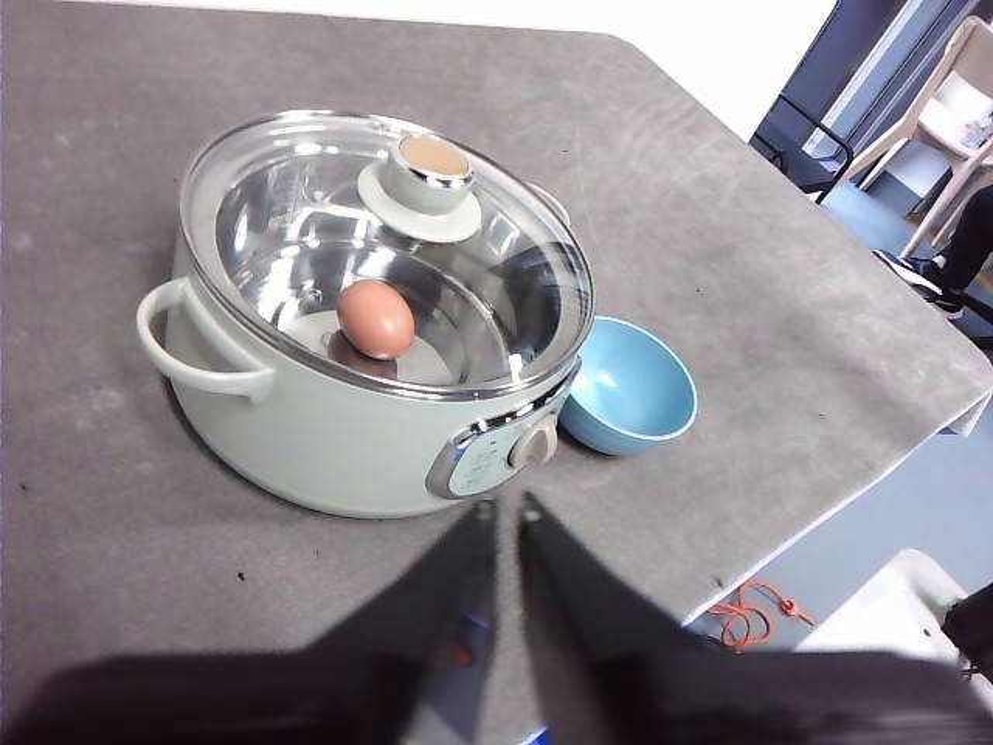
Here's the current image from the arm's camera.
Prompt: tcp to the brown egg at (377, 318) along the approach axis, how far
a. 11.8 inches b. 25.6 inches c. 55.6 inches d. 120.7 inches
Response: a. 11.8 inches

Prompt: Which way, and how far, should the hand shift sideways to be centered on the brown egg at (377, 318)?
a. 3.1 inches to the left b. 3.1 inches to the right
Response: a. 3.1 inches to the left

Prompt: Project the fingertip-to-steamer at (335, 435) vector onto the approach axis: how long is it?
a. 7.8 inches b. 15.5 inches c. 2.0 inches d. 3.9 inches
Response: a. 7.8 inches

Prompt: Relative to my fingertips, how far to the side is the steamer at (335, 435)?
a. 3.3 inches to the left b. 3.3 inches to the right
Response: a. 3.3 inches to the left

